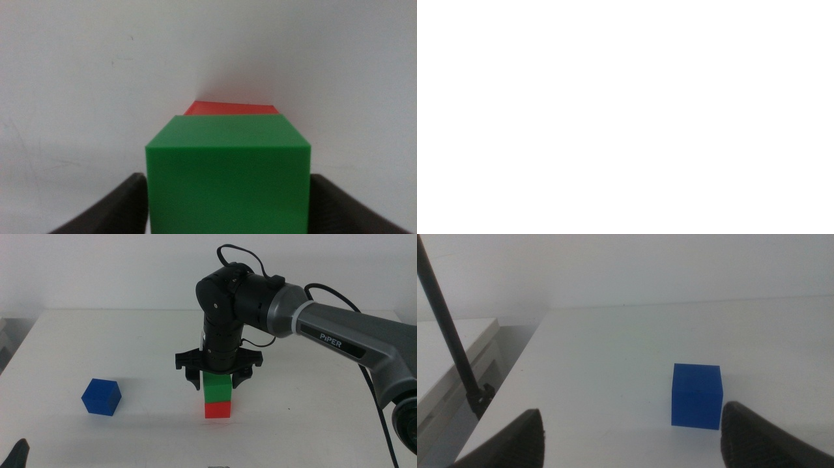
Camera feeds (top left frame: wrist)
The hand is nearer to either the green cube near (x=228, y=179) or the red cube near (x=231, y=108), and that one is the green cube.
